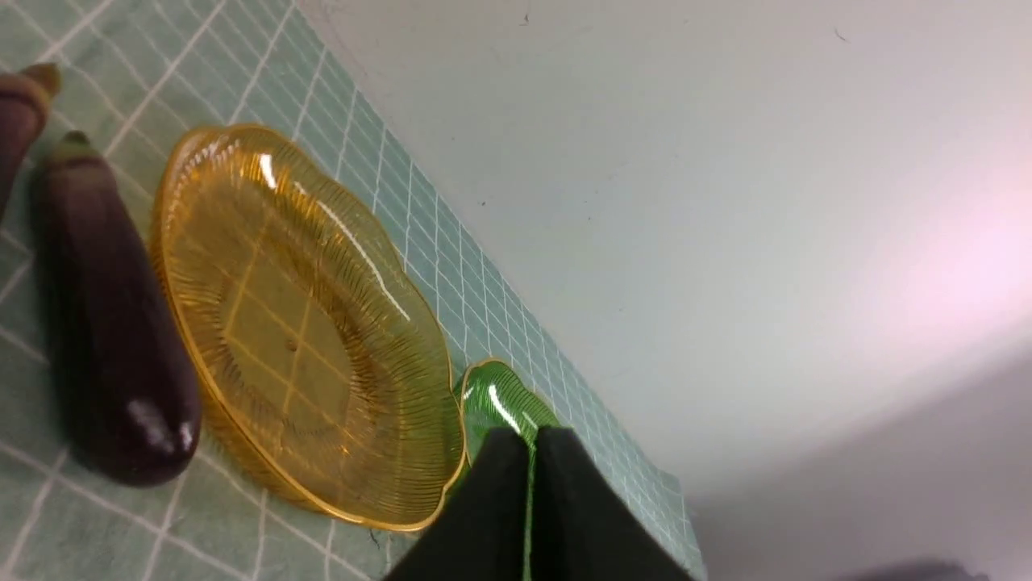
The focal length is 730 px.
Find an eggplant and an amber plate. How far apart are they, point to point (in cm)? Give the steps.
Eggplant: pixel (109, 323), depth ≈ 26.4 cm
Amber plate: pixel (306, 323), depth ≈ 44.9 cm
Difference across the image ≈ 1.8 cm
Depth difference = 44.9 - 26.4 = 18.5 cm
Total distance = √(difference across the image² + depth difference²) = √(1.8² + 18.5²) = 18.6 cm
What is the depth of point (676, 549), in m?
1.03
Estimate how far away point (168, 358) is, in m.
0.27
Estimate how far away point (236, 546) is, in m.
0.32
